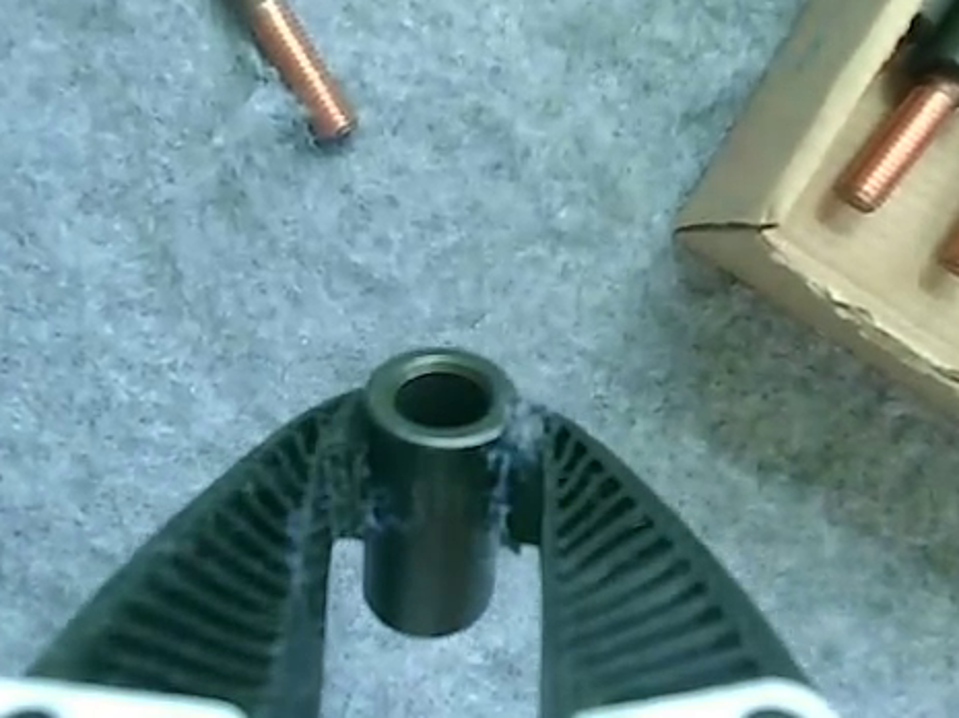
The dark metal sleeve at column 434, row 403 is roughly 1.7 cm across.
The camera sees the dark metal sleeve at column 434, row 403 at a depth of 12.7 cm.
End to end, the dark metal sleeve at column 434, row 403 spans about 3.9 cm.
